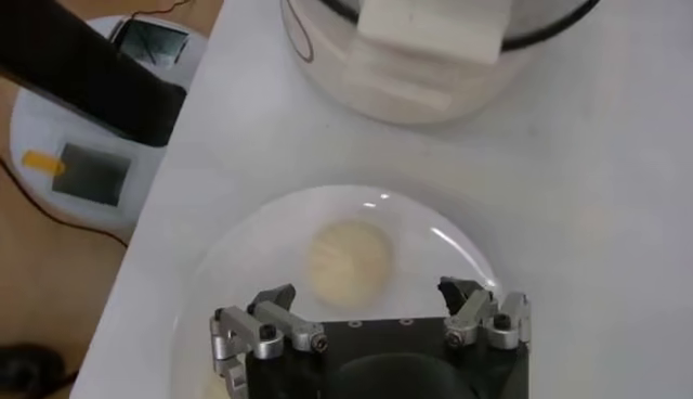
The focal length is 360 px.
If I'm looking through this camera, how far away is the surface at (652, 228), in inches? Depth: 15.5 in.
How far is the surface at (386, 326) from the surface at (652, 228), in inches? Roughly 15.8 in in a straight line.
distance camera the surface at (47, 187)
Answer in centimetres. Looks like 83.2 cm.
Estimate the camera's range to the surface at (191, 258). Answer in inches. It's 13.5 in away.
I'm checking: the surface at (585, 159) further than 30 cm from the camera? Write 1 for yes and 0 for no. 1
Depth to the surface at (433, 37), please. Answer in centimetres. I'd say 19.8 cm.
